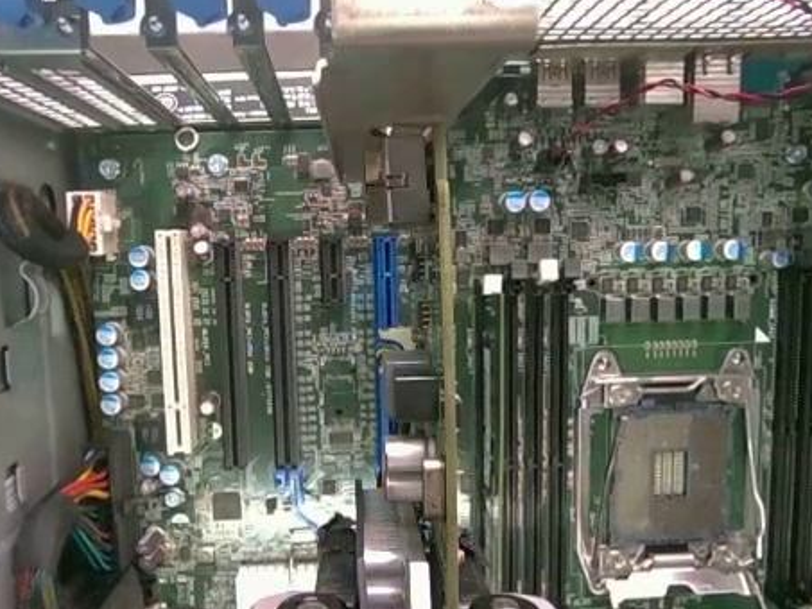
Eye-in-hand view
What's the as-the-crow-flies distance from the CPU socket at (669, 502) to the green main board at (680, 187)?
It comes to 12.8 cm.
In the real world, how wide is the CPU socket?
roughly 7.6 cm
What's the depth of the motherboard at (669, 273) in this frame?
Roughly 28.1 cm from the viewpoint.
